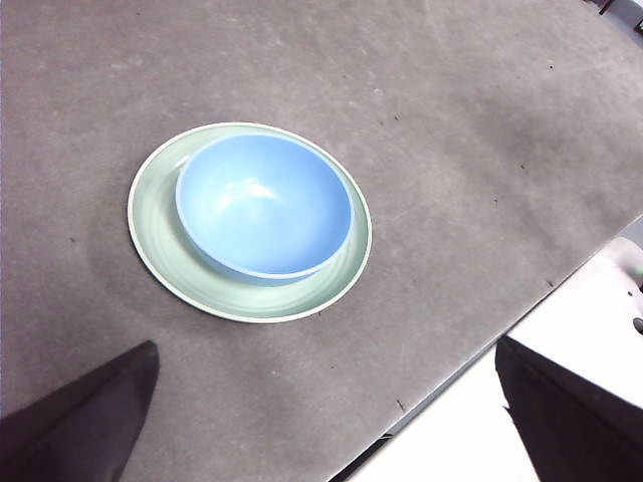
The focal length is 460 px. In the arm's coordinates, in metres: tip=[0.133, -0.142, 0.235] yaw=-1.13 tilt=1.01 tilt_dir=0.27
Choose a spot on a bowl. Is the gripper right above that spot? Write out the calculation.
Bowl: pixel (263, 205)
Going straight down, the gripper lands: below the image
Gap right in the image: about -0.008 m
Gap up in the image: about 0.220 m
Image right, in the arm's axes = (cos(yaw), sin(yaw)) = (cos(-1.13), sin(-1.13)) = (0.427, -0.904)
Image up, in the arm's axes = (-sin(yaw), cos(yaw)) = (0.904, 0.427)
Move = gap right * image right + gap up * image up = -0.008 * (0.427, -0.904) + 0.220 * (0.904, 0.427) = (0.195, 0.101) m
Goal = tip + move = (0.133, -0.142) + (0.195, 0.101) = (0.328, -0.041) m
Length of the move = sqrt(0.195^2 + 0.101^2) = 0.220 m
Lined up (within 0.02 m)? 0.220 >= 0.02, so no
